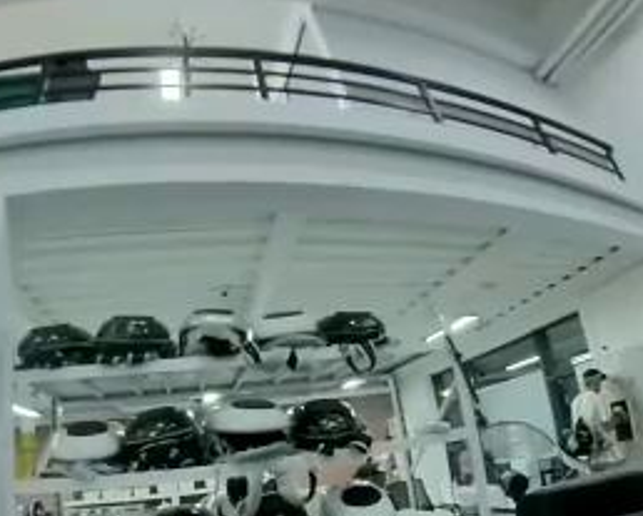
Is the point at [252, 330] or the point at [90, 307] the nearer one? the point at [252, 330]
closer to camera: the point at [178, 277] or the point at [100, 173]? the point at [100, 173]
how about the point at [56, 320], is it farther than 600 centimetres from the camera
(yes/no) no
How far from the camera would you say the point at [255, 355] is? No need to be exact. 142 centimetres
What distance separates the point at [395, 223] from the camera? No need to be exact. 283 centimetres
how far is the point at [252, 330] from the point at [100, 173] in real life
No need to be exact. 98 centimetres
How far off is the point at [255, 355] from the point at [395, 223]? No need to be exact. 173 centimetres
